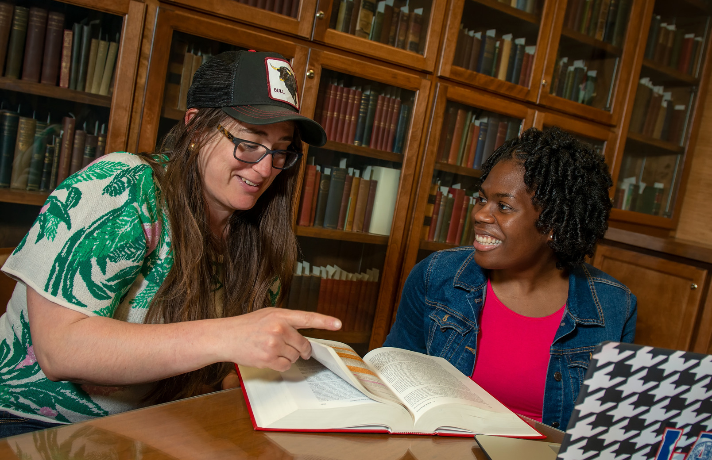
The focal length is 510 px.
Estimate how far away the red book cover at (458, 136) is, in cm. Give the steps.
Opposite edges: (462, 109), (451, 164)
True size ≈ 25.4 cm
Size in pixels = √((462 - 451)² + (164 - 109)²) = 56 px
Depth = focal length × true size / size in pixels = 510 × 25.4 / 56 = 231.3 cm
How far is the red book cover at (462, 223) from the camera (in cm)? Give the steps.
Opposite edges: (468, 196), (456, 245)
True size ≈ 24.0 cm
Size in pixels = √((468 - 456)² + (245 - 196)²) = 50 px
Depth = focal length × true size / size in pixels = 510 × 24.0 / 50 = 244.8 cm
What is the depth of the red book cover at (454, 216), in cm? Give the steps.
Opposite edges: (461, 189), (450, 243)
True size ≈ 25.9 cm
Size in pixels = √((461 - 450)² + (243 - 189)²) = 55 px
Depth = focal length × true size / size in pixels = 510 × 25.9 / 55 = 240.2 cm
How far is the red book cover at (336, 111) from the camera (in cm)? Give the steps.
Opposite edges: (340, 81), (333, 140)
True size ≈ 24.3 cm
Size in pixels = √((340 - 333)² + (140 - 81)²) = 59 px
Depth = focal length × true size / size in pixels = 510 × 24.3 / 59 = 210.1 cm
